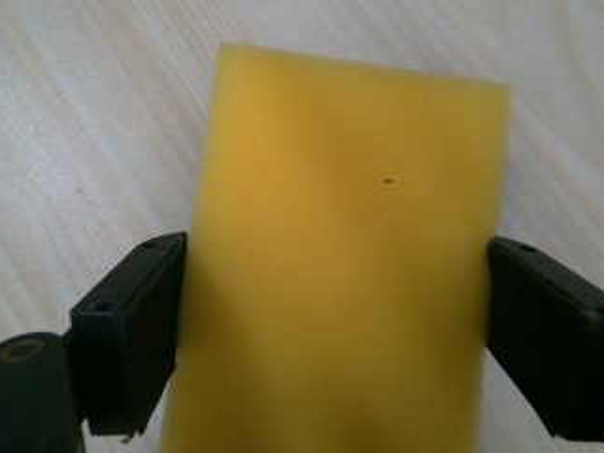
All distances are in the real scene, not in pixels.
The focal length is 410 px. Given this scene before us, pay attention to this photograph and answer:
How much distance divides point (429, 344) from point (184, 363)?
47mm

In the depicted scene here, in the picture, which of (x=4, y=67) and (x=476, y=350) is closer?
(x=476, y=350)

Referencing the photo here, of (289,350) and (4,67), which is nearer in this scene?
(289,350)

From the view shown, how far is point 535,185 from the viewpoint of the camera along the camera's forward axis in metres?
0.130

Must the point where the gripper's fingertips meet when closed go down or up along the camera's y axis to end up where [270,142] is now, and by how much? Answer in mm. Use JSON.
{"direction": "up", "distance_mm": 23}

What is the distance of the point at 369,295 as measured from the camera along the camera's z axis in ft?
0.257

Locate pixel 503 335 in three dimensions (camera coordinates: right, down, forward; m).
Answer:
(0.038, 0.021, 0.078)

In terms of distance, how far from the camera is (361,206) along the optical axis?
3.12 inches

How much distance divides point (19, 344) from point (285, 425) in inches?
1.83

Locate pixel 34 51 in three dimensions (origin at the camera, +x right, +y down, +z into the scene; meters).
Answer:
(-0.082, -0.054, 0.123)

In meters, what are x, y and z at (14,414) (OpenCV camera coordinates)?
(-0.033, 0.022, 0.046)

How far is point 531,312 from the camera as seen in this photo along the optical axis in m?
0.071

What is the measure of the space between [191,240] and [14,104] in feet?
0.288

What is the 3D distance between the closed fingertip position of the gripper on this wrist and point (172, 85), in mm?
69

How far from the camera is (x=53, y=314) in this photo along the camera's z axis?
119mm

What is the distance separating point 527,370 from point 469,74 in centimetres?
9.5

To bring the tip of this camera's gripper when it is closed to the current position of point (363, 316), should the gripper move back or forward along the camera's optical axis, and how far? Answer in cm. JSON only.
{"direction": "back", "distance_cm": 3.4}

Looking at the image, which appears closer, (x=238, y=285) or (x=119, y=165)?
(x=238, y=285)

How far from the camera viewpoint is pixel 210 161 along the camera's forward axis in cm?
8.0

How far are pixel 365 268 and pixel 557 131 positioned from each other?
95 mm

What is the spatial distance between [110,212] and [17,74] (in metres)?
0.052

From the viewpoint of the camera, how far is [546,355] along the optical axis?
0.069 m

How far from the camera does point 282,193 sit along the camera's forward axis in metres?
0.078

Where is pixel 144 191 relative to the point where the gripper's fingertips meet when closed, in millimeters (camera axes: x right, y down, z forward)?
(-53, -17, 10)

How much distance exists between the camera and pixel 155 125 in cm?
12.4
